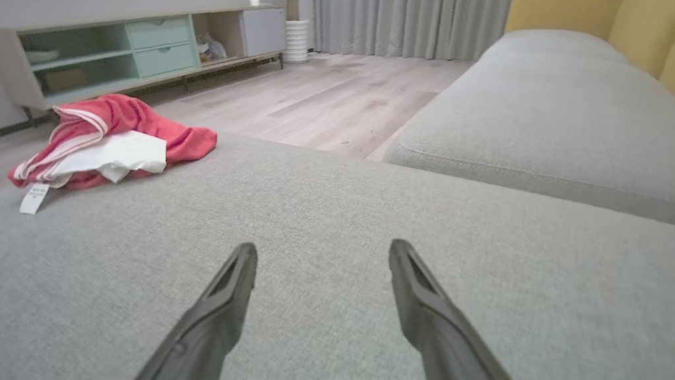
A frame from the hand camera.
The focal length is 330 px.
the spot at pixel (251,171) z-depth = 37.2 cm
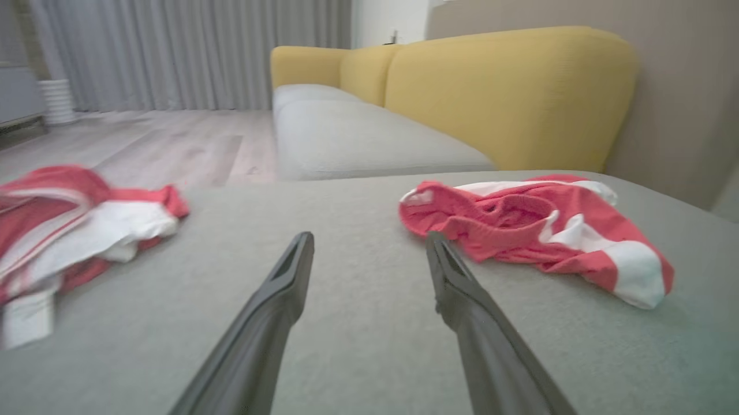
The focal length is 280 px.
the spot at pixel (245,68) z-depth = 320.9 cm
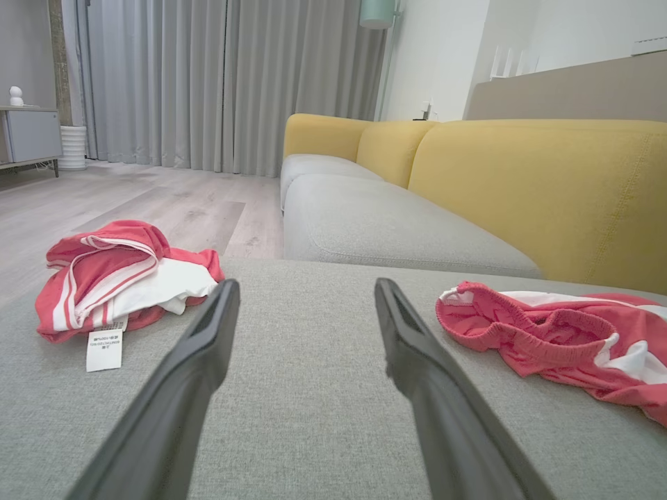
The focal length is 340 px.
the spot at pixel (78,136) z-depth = 273.0 cm
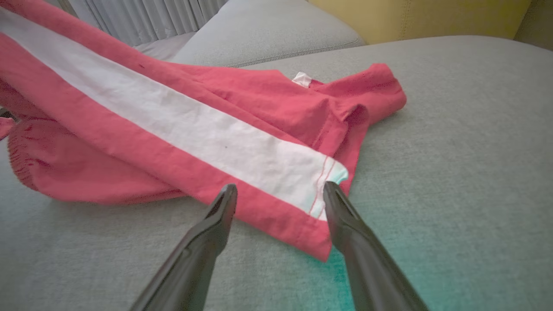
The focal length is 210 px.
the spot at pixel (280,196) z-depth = 12.4 cm
